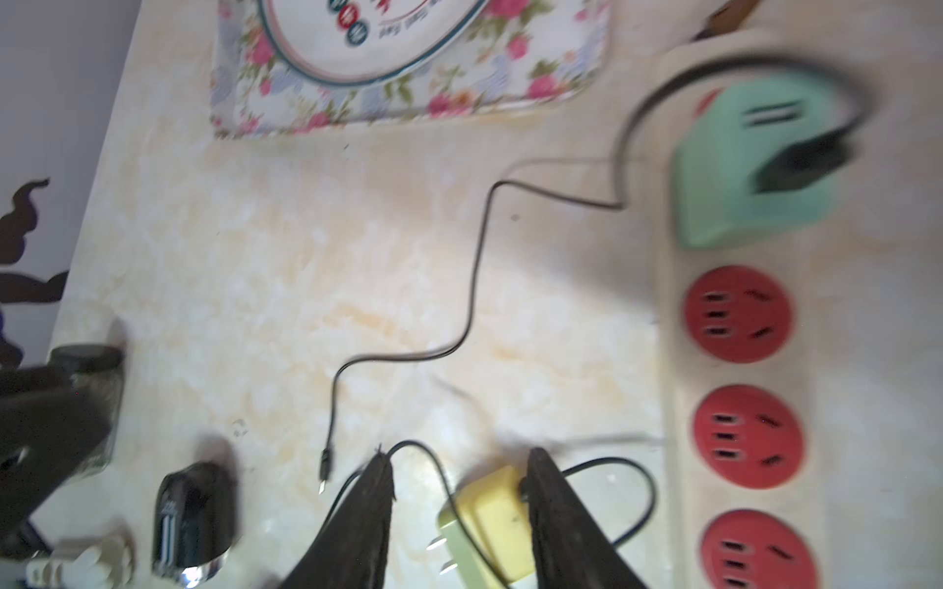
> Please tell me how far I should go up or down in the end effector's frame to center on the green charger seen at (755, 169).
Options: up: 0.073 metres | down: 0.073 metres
up: 0.073 metres
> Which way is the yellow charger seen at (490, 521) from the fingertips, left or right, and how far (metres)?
Right: 0.015 metres.
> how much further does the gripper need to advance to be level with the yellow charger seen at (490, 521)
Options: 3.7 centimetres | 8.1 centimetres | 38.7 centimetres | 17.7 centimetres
3.7 centimetres
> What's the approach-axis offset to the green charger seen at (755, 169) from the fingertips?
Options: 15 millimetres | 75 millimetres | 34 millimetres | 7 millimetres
34 millimetres
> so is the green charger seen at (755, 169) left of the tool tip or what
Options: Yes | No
No
